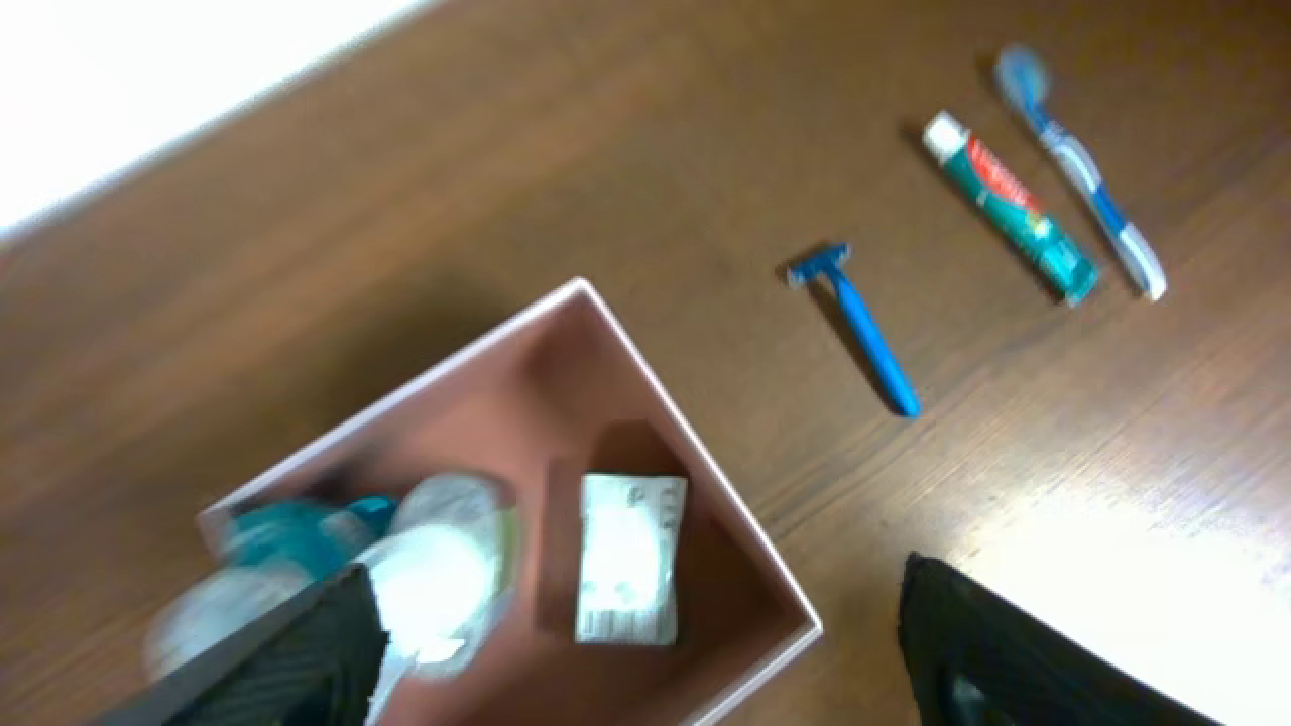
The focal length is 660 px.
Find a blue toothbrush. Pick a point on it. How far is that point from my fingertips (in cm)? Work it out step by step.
Where the fingertips would meet: pixel (641, 596), depth: about 9.5 cm
Blue toothbrush: pixel (1019, 69), depth: about 43.9 cm
Forward = object depth - fingertip depth = 43.9 - 9.5 = 34.4 cm
Right of the fingertips: about 25.2 cm
Down from the fingertips: about -23.3 cm
Straight-line distance = sqrt(forward^2 + right^2 + down^2) = sqrt(34.4^2 + 25.2^2 + (-23.3)^2) = 48.6 cm
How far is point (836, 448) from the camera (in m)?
0.39
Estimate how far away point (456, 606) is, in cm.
24.3
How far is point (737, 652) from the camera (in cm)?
32.6
